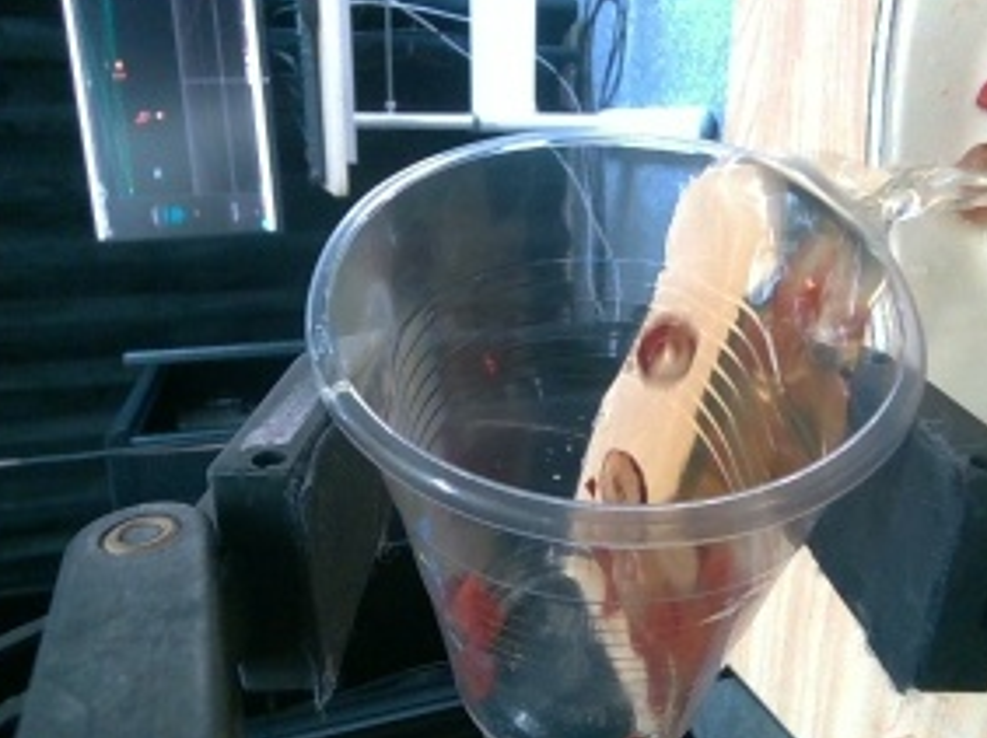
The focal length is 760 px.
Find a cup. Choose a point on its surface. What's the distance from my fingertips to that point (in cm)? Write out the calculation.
Where the fingertips would meet: at (586, 418), depth ~ 11.4 cm
Cup: at (509, 274), depth ~ 12.2 cm
Forward = object depth - fingertip depth = 12.2 - 11.4 = 0.8 cm
Right of the fingertips ~ -1.2 cm
Down from the fingertips ~ -2.3 cm
Total distance = sqrt(forward**2 + right**2 + down**2) = sqrt(0.8**2 + (-1.2)**2 + (-2.3)**2) = 2.7 cm
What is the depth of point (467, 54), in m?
1.89
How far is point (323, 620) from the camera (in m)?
0.08
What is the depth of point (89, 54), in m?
1.51
